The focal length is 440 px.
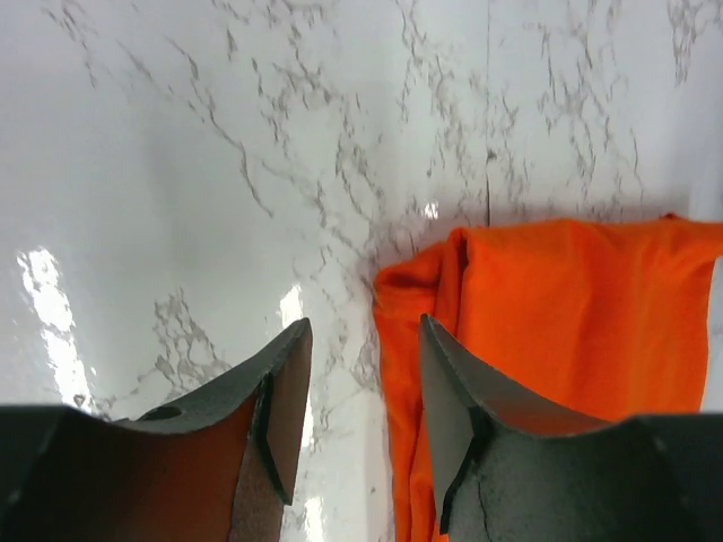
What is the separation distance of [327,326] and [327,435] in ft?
0.184

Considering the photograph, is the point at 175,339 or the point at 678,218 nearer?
the point at 175,339

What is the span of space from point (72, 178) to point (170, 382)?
83 mm

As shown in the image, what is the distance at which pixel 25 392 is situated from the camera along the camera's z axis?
154 mm

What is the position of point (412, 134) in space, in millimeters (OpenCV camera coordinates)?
(20, -62, 198)

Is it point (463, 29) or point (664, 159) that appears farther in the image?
point (664, 159)

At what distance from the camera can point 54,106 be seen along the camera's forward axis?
0.140 metres

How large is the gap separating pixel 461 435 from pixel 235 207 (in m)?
0.125

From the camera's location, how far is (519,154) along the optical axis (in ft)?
0.745

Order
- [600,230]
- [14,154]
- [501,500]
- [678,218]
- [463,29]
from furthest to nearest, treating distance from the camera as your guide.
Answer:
[678,218], [600,230], [463,29], [14,154], [501,500]

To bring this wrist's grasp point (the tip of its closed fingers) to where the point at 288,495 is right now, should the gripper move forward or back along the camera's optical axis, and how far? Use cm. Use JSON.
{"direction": "back", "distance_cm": 4.1}

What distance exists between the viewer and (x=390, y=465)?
237mm

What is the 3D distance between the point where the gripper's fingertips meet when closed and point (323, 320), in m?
0.053

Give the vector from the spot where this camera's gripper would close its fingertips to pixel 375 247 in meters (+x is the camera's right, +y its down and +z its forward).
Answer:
(0.005, -0.030, 0.053)

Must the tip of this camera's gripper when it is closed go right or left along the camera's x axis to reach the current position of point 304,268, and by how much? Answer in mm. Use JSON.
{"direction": "left", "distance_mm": 25}

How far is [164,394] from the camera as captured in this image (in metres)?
0.176

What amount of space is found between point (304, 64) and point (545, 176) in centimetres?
14.1

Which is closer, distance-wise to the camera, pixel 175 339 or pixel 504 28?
pixel 175 339

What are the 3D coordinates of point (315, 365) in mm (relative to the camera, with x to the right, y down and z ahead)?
(-24, 42, 203)

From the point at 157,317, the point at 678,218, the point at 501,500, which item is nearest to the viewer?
the point at 501,500

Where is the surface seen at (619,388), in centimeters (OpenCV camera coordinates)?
(14.0, 6.4, 24.3)

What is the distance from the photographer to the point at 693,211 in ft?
1.011

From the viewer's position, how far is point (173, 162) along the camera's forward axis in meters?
0.158

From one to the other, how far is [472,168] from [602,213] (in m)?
0.105

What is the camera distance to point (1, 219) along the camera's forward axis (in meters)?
0.140

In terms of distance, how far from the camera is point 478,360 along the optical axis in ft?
0.347

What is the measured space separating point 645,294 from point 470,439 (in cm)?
21.3
